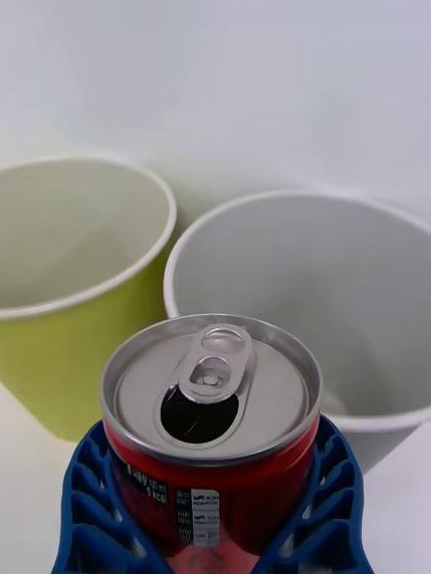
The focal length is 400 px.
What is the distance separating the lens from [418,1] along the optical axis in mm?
230

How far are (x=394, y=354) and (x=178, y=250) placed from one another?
0.656 feet

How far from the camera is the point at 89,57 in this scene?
0.293 meters

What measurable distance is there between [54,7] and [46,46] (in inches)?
1.12

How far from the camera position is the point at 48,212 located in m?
0.383

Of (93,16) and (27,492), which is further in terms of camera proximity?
(27,492)

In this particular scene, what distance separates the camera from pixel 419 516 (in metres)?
0.367

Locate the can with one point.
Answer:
[211, 434]

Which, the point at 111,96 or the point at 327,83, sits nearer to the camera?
the point at 327,83

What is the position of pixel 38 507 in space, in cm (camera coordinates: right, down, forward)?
(-16.8, 20.9, 36.8)

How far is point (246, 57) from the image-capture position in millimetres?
268

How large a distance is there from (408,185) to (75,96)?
272 mm

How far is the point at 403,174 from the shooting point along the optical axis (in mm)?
296

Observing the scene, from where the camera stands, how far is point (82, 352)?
28.2 centimetres

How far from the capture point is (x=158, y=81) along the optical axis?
11.50 inches

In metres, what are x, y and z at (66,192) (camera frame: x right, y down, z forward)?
(-0.142, -0.091, 0.374)

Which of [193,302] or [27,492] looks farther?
[27,492]

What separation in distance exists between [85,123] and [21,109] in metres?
0.062
